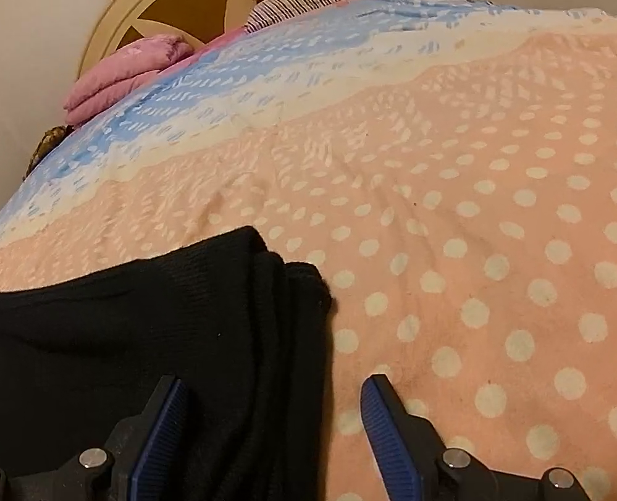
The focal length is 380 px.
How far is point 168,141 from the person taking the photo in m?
0.479

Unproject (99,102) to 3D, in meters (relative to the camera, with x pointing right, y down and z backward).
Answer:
(-0.864, -0.654, -1.371)

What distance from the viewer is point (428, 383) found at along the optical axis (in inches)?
4.18

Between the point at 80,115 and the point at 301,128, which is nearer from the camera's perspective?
the point at 301,128

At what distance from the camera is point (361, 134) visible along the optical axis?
0.834 ft

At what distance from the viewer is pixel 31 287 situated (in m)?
0.321

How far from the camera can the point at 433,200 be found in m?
0.164

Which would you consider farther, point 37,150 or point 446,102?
point 37,150

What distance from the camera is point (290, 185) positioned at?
0.234 meters

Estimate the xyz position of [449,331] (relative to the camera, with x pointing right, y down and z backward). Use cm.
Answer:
(4.5, 2.5, -11.4)

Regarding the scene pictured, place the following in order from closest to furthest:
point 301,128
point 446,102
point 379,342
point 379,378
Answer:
point 379,378 < point 379,342 < point 446,102 < point 301,128

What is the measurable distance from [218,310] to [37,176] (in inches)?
46.46

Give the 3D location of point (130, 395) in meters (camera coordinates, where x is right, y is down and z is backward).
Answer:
(-0.070, 0.057, -0.132)

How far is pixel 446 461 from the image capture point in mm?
71

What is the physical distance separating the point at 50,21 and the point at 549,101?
2.356m

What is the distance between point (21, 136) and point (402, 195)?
2.680 m

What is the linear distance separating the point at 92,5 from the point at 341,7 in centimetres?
140.1

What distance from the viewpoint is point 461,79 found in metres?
0.268

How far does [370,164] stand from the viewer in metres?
0.214

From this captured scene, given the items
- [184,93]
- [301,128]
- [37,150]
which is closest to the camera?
[301,128]

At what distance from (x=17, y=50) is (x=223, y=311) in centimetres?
251.2

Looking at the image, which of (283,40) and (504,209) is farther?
(283,40)

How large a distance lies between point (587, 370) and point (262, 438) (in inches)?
3.84
